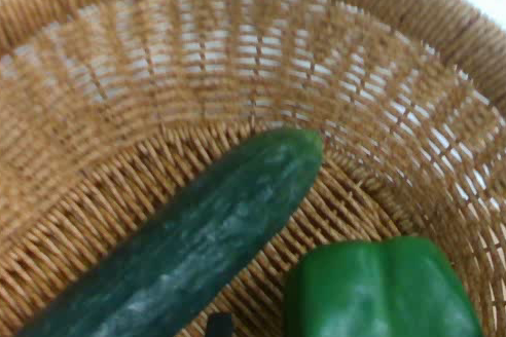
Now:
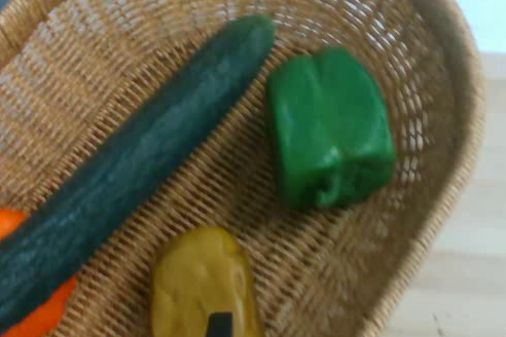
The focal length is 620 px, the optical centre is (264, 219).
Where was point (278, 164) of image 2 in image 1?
out of view
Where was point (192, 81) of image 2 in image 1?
[180, 240]
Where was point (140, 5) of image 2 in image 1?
[125, 72]
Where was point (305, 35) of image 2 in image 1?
[363, 162]
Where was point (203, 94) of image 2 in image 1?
[193, 264]
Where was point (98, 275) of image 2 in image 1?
out of view
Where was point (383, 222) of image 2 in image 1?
out of view
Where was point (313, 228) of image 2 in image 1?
out of view
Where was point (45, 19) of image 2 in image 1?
out of view
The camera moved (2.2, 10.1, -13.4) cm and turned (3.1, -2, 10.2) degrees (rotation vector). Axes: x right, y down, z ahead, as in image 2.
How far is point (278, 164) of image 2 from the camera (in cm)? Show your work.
Same point in image 1: out of view, so can't triangulate
Depth ~ 33.0 cm
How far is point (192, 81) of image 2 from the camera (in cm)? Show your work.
Same point in image 1: (180, 240)
Lens distortion: small
With the camera's turn undone = (180, 240) rotated by (-3.1, 2, -10.2) degrees = (210, 286)
Disparity in y = 286 - 81 = 205 px
Pixels from centre = 286 - 219 = 67 px
Depth = (focal length * move down - pixels from centre * move ahead) / disparity = (620 * 10.1 - 67 * (-13.4)) / 205 = (6262 - (-897.8)) / 205 = 7159.8 / 205 = 34.9 cm
